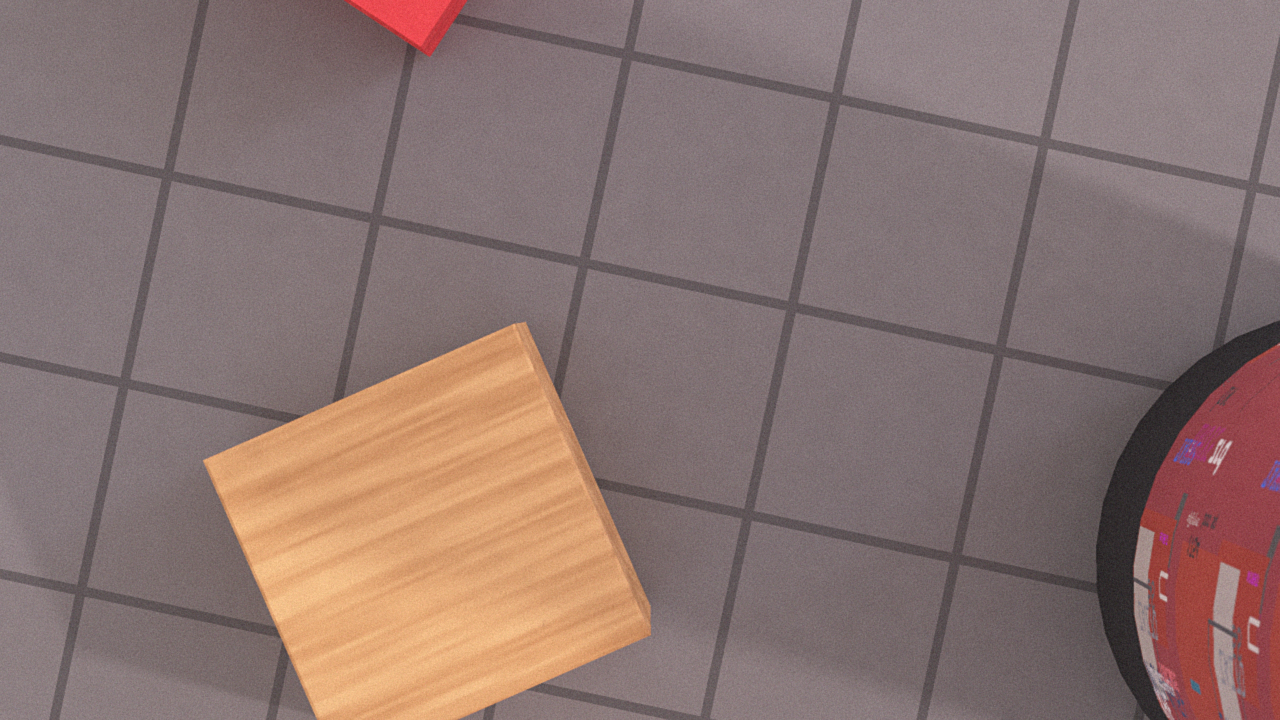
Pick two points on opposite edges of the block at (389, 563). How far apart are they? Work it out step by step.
Physical span ≈ 4.9 cm
Endpoints: (272, 615), (592, 474)
Apparent span = sqrt((592 - 272)^2 + (615 - 474)^2) = 350 px
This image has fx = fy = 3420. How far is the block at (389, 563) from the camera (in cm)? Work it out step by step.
Depth = focal length * physical span / apparent span = 3420 * 4.9 / 350 = 47.9 cm
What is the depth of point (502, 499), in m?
0.47
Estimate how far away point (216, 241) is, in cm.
51.3
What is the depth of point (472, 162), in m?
0.51
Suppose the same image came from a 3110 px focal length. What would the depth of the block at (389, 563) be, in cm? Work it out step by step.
Depth = focal length * physical span / apparent span = 3110 * 4.9 / 350 = 43.5 cm
